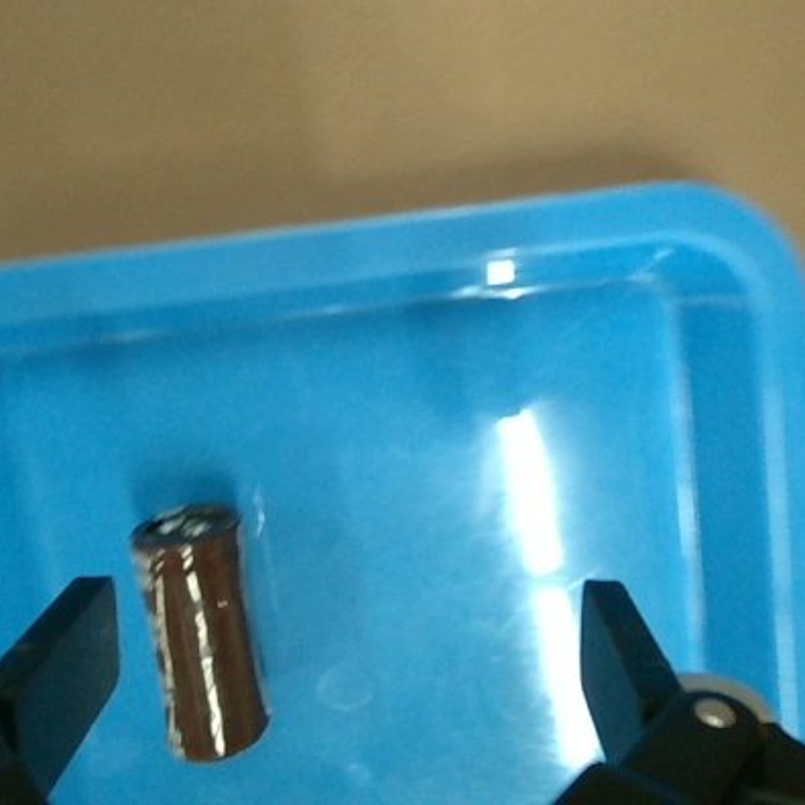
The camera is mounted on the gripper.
Right or left: which direction should I push the dark brown electrolytic capacitor to close its gap with the photo's centre line?
right

To set a sponge in the same half of the image as the dark brown electrolytic capacitor, should the robot put it in the right or left half?
left

